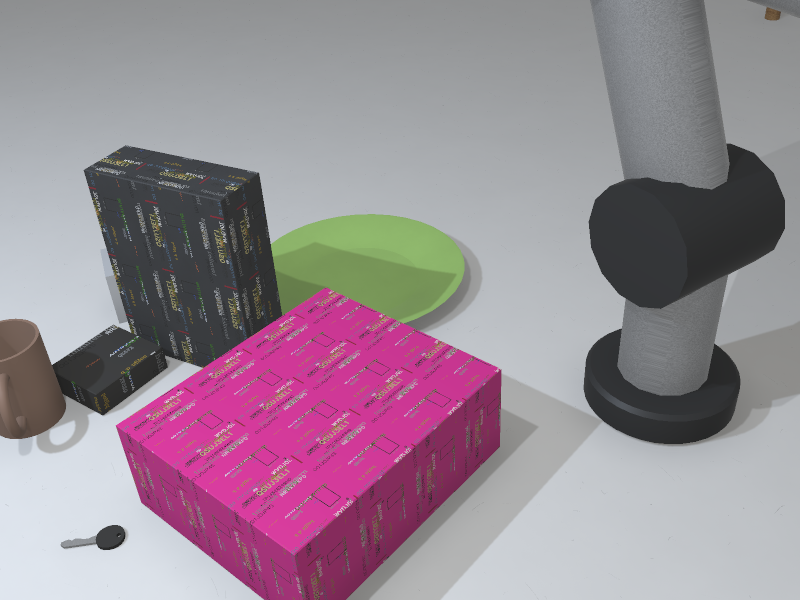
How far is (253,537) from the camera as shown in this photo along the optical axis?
1.983 ft

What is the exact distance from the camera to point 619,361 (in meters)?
0.791

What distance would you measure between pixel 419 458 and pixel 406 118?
0.827m

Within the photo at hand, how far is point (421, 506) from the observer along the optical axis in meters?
0.690

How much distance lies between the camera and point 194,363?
886 millimetres

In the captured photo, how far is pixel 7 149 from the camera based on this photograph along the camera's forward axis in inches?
53.46

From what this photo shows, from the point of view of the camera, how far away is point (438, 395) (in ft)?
2.274

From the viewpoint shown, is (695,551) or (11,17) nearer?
(695,551)

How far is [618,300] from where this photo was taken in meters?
0.943

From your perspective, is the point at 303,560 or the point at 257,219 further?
the point at 257,219

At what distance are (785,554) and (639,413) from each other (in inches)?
6.22

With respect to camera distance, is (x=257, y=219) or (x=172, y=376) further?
(x=172, y=376)

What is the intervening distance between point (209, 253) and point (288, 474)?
0.244 m

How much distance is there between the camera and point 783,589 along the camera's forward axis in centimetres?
63.6

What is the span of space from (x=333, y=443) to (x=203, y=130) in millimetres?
861

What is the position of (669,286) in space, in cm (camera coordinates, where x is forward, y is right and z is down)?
(66.6, 20.9, -1.0)

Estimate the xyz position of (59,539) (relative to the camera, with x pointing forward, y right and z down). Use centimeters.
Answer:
(71.0, -28.2, 19.8)
